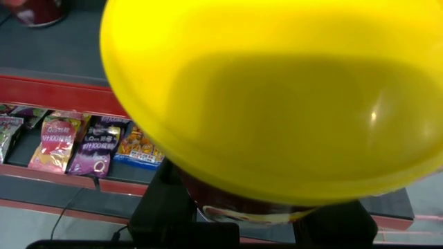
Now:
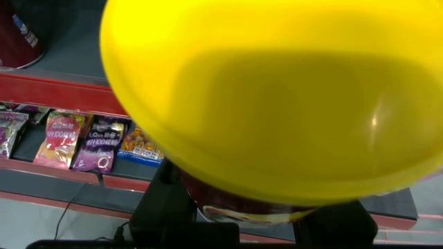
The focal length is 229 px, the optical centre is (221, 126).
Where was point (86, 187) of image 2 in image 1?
[82, 193]
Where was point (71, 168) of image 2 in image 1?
[67, 172]
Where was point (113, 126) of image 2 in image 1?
[109, 130]
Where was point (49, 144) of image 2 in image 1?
[44, 149]
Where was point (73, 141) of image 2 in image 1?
[69, 145]
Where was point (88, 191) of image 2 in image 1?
[84, 197]
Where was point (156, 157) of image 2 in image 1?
[152, 160]
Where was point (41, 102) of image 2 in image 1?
[37, 103]
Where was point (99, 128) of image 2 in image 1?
[95, 132]
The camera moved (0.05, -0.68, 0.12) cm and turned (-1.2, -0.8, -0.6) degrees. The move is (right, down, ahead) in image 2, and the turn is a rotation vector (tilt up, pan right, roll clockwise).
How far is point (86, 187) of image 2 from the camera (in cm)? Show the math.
Match in image 1: (82, 193)
Lens distortion: small
With the camera's turn undone = (82, 193) rotated by (1.2, 0.8, 0.6) degrees = (86, 186)
Shift in y = 186 − 187 = -1 px, too small to triangulate
Depth by eye ≈ 100.8 cm
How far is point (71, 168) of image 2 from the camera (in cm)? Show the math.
Match in image 1: (67, 172)
Lens distortion: small
With the camera's turn undone = (67, 172) rotated by (1.2, 0.8, 0.6) degrees = (72, 165)
Shift in y = 165 − 168 = -3 px, too small to triangulate
Depth by eye ≈ 65.4 cm
